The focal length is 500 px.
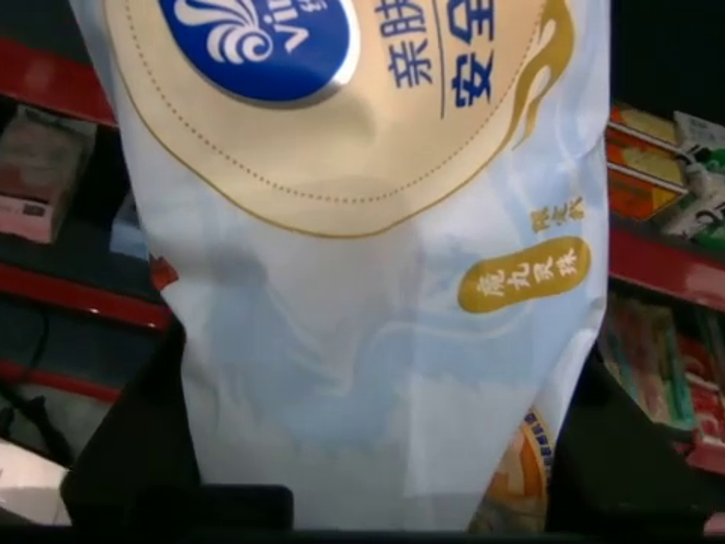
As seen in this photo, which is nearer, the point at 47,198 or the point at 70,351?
the point at 47,198

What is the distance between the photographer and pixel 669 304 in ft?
3.179

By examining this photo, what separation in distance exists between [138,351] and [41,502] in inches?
12.93

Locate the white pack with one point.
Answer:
(361,287)

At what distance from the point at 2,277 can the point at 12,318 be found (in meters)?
0.363

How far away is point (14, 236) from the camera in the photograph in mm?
664

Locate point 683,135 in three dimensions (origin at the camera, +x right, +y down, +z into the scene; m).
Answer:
(0.262, -0.113, 0.430)

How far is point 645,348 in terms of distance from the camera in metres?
0.900

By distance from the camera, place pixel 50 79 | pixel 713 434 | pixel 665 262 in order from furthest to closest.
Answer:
pixel 713 434, pixel 665 262, pixel 50 79

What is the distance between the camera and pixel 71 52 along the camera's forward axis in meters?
0.325

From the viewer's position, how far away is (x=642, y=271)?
438mm

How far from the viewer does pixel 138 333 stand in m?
1.021

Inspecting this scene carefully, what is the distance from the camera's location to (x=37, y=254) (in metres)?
0.665

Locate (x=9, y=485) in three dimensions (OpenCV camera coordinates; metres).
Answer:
(-0.585, 0.356, 0.759)

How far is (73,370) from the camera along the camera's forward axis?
96.4 cm

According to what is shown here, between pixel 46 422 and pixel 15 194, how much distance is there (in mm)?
538

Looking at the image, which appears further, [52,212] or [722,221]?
[52,212]
